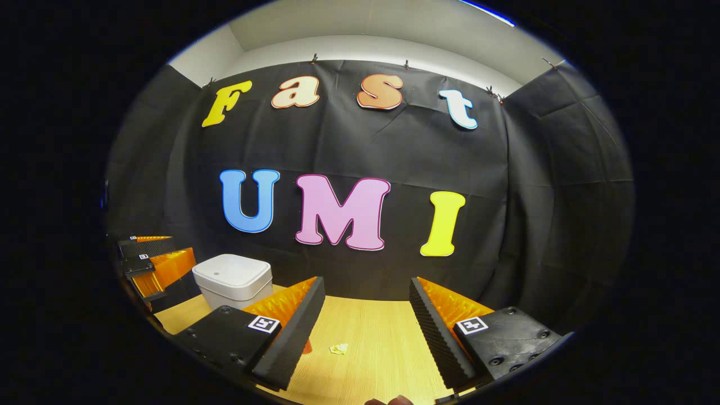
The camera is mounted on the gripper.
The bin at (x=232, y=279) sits 31.7 cm from the camera.
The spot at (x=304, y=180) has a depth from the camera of 65.4 cm.
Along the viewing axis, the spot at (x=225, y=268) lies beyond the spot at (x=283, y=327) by 29.3 cm.
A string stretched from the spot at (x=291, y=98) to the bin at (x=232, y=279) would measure 83.2 cm.
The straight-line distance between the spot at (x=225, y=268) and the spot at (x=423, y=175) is 73.6 cm.
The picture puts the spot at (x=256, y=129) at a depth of 64.5 cm.
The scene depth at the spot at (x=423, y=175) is 63.5 cm.
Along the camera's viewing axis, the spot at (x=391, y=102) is 64.5 cm out.
